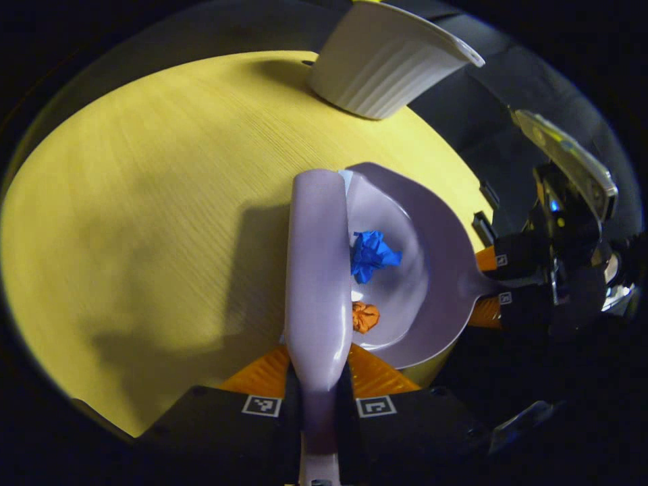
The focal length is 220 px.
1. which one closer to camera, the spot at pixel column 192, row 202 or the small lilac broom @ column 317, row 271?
The small lilac broom @ column 317, row 271
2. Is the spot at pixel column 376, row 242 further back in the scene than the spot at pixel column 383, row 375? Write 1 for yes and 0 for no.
1
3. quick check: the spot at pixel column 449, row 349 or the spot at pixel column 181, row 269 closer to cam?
The spot at pixel column 181, row 269
